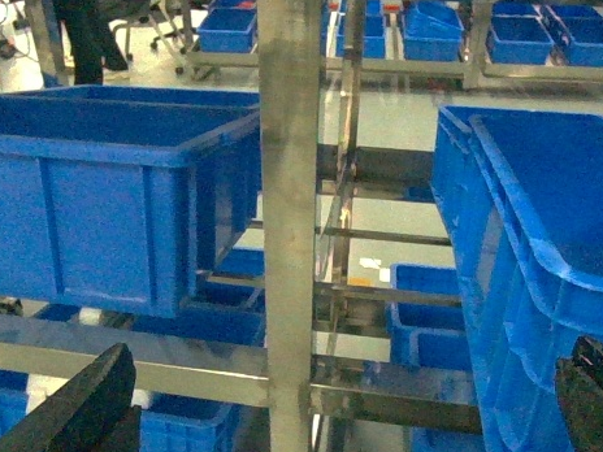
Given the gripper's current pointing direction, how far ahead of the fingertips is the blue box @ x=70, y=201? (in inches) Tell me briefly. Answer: 14.0 in in the pointing direction.
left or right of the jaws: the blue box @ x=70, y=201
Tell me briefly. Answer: Left!
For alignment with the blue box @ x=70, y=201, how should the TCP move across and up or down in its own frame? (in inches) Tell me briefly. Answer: Shift 8.8 in to the left and 6.0 in down.
